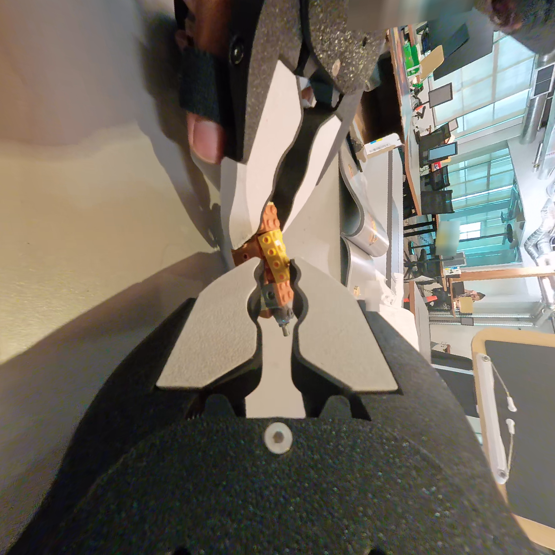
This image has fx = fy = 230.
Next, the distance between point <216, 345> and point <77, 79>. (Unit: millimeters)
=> 141 millimeters
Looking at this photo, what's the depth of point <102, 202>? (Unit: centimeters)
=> 11.3 centimeters
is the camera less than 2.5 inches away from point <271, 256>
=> No
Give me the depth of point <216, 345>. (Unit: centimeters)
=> 7.5 centimeters
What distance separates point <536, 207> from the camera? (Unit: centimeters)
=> 496.7 centimeters
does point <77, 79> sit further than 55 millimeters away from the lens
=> Yes
